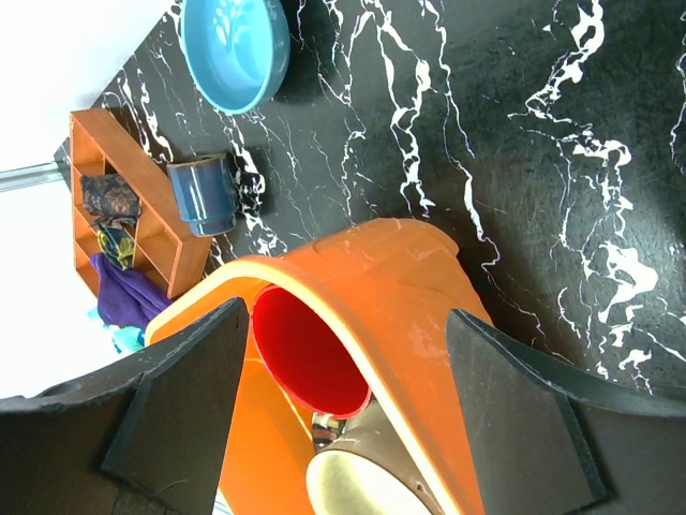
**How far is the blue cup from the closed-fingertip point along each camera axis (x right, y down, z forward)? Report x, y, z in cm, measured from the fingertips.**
(-14.7, -9.0, 28.8)

